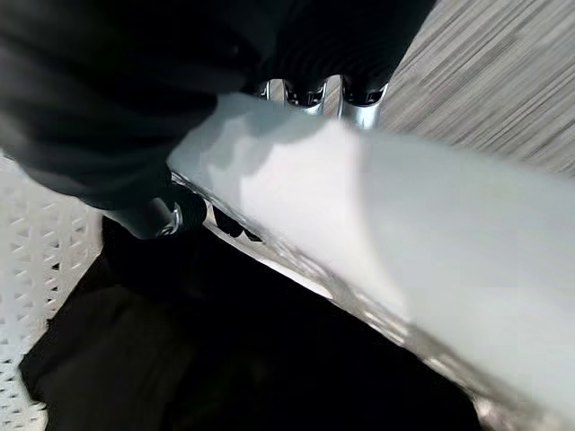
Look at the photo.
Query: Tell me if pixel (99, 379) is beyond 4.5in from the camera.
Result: Yes.
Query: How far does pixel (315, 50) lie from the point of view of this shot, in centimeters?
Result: Somewhere near 6.5cm.
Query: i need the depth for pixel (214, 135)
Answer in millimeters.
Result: Close to 70mm.
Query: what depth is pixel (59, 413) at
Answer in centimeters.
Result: Maybe 19.0cm.
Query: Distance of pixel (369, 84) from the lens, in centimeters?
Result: 8.2cm.
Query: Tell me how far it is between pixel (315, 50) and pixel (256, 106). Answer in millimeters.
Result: ~19mm
